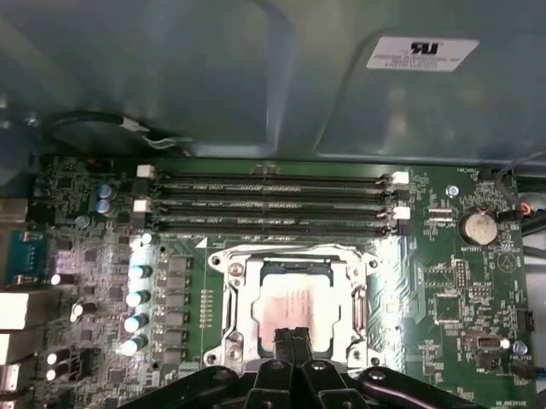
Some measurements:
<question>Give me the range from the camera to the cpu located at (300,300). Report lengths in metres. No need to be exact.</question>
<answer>About 0.19 metres</answer>
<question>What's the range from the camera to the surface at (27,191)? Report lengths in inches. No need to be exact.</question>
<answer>About 8 inches</answer>
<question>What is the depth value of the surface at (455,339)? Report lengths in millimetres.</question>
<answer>About 202 millimetres</answer>
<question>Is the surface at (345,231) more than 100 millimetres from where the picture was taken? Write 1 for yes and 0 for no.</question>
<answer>1</answer>
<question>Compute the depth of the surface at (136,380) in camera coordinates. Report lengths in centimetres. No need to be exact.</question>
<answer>About 19 centimetres</answer>
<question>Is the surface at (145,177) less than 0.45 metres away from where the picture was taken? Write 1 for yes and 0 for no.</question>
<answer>1</answer>
